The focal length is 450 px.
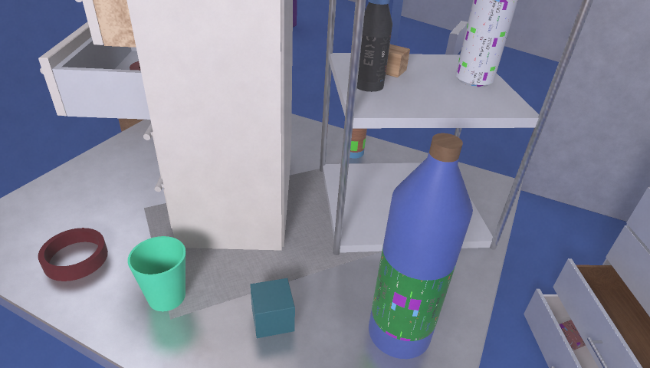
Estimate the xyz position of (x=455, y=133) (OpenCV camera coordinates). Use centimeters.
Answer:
(26.7, -10.4, 91.3)

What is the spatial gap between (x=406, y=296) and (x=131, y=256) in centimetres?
36.6

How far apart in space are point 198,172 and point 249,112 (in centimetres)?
12.7

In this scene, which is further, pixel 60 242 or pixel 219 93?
pixel 60 242

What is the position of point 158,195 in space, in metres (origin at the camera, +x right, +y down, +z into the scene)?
(-0.314, 0.022, 0.841)

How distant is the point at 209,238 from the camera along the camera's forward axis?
723 millimetres

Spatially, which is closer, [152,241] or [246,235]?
[152,241]

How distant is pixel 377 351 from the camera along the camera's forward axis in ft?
1.973

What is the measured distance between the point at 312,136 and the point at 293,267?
0.413 m

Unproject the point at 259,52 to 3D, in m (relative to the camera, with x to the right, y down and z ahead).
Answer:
(-0.080, -0.160, 0.543)

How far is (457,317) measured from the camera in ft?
2.146

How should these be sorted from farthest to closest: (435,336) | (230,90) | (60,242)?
(60,242), (435,336), (230,90)

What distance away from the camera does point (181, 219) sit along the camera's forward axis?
2.294ft

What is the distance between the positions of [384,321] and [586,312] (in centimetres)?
99.1

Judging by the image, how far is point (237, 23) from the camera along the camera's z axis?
522mm

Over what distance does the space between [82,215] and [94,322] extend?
24.4 cm

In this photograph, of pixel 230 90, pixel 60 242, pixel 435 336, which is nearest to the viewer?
pixel 230 90

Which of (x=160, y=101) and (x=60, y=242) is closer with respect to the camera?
(x=160, y=101)

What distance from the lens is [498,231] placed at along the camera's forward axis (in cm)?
74.8

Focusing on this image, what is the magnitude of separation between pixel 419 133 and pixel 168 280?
6.865ft

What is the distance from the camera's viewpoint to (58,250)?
71.5 centimetres

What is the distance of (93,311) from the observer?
0.627 meters

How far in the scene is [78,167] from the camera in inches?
35.42
